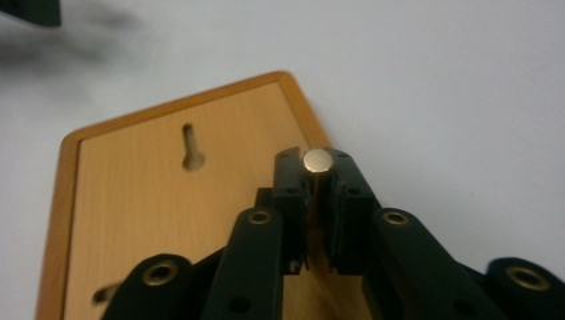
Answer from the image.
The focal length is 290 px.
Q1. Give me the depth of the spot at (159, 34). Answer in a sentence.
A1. I'd estimate 21.8 centimetres.

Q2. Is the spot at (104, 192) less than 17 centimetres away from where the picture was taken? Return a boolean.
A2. true

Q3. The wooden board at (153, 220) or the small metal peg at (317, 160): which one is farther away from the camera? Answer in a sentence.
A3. The wooden board is the farther one.

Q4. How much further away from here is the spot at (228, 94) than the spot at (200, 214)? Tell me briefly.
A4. Roughly 3.4 centimetres.

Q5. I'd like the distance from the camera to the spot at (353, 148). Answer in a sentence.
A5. Its depth is about 14.6 centimetres.

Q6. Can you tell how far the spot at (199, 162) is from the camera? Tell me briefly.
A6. 12.7 centimetres.

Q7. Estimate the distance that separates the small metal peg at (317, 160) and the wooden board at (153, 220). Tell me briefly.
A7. Estimated: 7.0 centimetres.

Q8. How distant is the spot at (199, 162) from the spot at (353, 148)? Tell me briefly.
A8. About 7.5 centimetres.

